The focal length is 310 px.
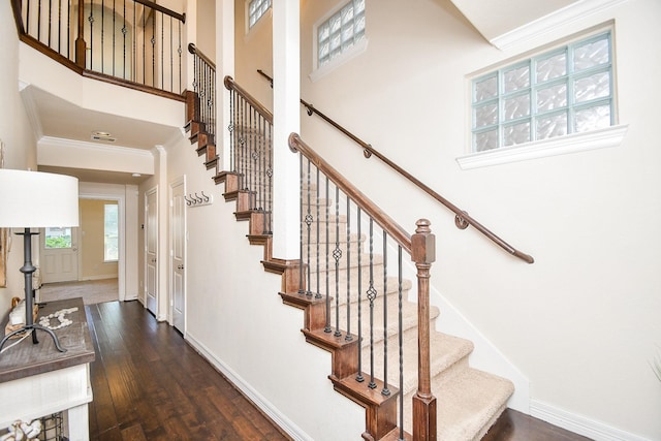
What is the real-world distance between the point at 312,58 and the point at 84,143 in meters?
3.29

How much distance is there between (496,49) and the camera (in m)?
2.25

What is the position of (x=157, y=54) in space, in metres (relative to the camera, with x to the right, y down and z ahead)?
(-2.68, -2.58, 4.75)

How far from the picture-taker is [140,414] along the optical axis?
2248 millimetres

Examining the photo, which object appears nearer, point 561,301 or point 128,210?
point 561,301

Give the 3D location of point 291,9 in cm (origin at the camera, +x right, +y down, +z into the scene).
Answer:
(-25, -138, 202)

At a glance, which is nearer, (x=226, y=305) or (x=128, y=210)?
(x=226, y=305)

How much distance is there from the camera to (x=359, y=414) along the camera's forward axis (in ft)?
5.06

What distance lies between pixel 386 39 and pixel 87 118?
3.22 meters

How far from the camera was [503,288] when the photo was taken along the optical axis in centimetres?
221

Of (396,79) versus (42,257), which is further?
(42,257)

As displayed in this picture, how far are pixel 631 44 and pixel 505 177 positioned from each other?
36.8 inches

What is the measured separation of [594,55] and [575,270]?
4.40 ft

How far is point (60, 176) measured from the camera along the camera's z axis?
138 centimetres

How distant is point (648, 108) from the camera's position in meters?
1.68

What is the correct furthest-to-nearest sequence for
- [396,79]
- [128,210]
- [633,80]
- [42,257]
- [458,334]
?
[42,257], [128,210], [396,79], [458,334], [633,80]

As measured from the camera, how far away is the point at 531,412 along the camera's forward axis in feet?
6.70

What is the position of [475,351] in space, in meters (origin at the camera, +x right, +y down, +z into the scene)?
(1.09, 0.98, 2.30)

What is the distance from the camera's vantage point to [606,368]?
1.80 metres

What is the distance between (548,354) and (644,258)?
0.80 meters

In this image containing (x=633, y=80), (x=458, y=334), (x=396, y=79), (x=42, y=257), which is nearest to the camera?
(x=633, y=80)

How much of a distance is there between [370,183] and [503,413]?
2.14 meters

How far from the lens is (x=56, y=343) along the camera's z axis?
1471mm
